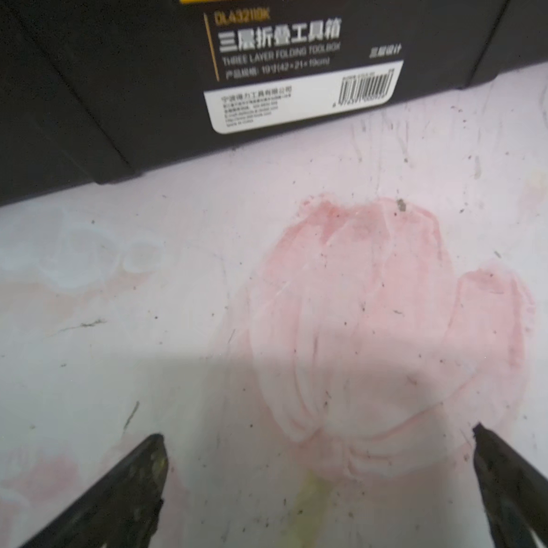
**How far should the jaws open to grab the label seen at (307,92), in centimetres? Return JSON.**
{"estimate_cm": 1.8}

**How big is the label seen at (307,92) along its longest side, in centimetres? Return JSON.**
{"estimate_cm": 8.1}

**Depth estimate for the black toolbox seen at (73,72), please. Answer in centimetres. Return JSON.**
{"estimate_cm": 9.8}

